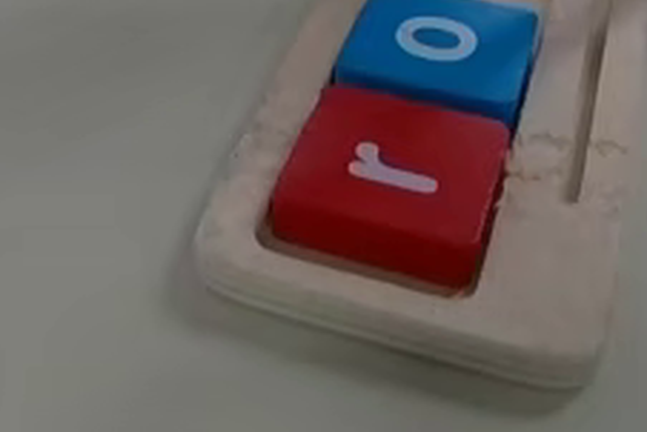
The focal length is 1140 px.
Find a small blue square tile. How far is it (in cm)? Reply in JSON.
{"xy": [430, 47], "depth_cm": 18.4}
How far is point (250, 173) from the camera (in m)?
0.17
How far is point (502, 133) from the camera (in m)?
0.17
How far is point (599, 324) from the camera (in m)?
0.14
